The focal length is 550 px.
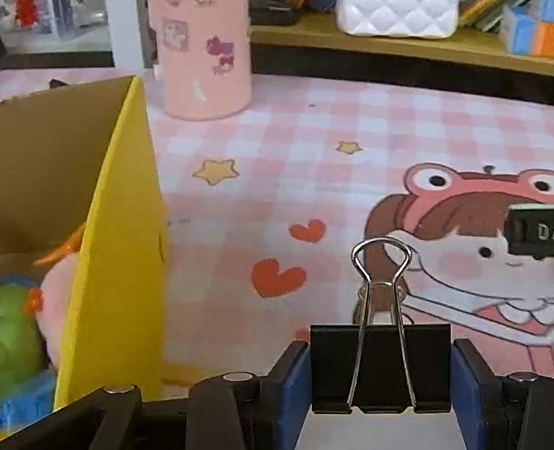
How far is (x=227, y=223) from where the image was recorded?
1.228ft

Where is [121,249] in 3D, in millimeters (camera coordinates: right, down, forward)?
(-66, 10, 225)

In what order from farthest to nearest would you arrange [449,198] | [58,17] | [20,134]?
[58,17]
[449,198]
[20,134]

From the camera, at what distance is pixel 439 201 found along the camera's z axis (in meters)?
0.384

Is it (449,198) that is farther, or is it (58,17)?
(58,17)

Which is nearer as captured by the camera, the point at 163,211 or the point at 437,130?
the point at 163,211

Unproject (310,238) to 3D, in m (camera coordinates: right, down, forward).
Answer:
(0.022, 0.009, 0.358)

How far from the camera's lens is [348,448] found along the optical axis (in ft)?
0.796

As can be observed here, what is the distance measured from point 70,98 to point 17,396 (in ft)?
0.524

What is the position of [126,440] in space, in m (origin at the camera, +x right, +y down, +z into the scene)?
(-0.026, 0.034, 0.082)

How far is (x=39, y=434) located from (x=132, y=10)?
0.545 meters

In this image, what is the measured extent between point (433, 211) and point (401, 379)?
0.265 metres

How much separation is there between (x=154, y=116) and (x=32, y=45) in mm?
316

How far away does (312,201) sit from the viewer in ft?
1.276

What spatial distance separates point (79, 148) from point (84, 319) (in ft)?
0.558

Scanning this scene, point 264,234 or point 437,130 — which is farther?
point 437,130

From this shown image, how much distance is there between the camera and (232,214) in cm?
38.2

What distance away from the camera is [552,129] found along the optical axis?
1.530 ft

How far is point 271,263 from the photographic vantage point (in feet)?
1.121

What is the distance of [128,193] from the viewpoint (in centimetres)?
24.9

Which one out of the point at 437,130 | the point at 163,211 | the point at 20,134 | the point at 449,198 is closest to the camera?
the point at 20,134

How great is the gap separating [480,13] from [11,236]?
0.507m

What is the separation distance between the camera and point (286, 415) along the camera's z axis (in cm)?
10.1
